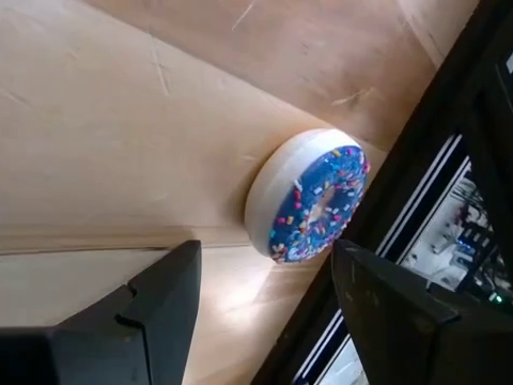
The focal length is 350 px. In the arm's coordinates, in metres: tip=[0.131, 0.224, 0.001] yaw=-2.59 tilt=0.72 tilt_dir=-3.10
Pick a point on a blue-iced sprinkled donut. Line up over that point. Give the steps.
Blue-iced sprinkled donut: pixel (311, 198)
Spot straight below the gripper: (227, 213)
Error right in the picture ≈ 0.021 m
Error up in the picture ≈ 0.008 m
Picture right, in the arm's axes = (cos(yaw), sin(yaw)) = (cos(-2.59), sin(-2.59)) = (-0.852, -0.524)
Picture up, in the arm's axes = (-sin(yaw), cos(yaw)) = (0.524, -0.852)
Move = error right · picture right + error up · picture up = 0.021 · (-0.852, -0.524) + 0.008 · (0.524, -0.852) = (-0.014, -0.018) m
Goal = tip + move = (0.131, 0.224) + (-0.014, -0.018) = (0.117, 0.206) m
Distance to move = √((-0.014)² + (-0.018)²) = 0.023 m
Already lined up (within 0.02 m)? 0.023 ≥ 0.02, so no
